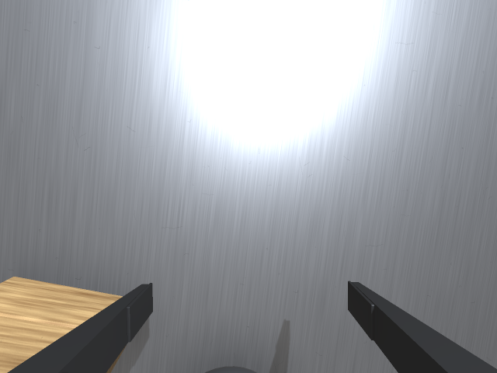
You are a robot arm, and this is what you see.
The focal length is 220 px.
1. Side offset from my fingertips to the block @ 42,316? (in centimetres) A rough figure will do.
left by 13 centimetres
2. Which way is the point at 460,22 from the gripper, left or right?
right
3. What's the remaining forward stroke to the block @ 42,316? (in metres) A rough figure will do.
0.02 metres
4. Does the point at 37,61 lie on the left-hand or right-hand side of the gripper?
left
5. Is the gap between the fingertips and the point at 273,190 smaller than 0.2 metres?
yes
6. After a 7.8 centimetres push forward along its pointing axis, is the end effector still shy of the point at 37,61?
no
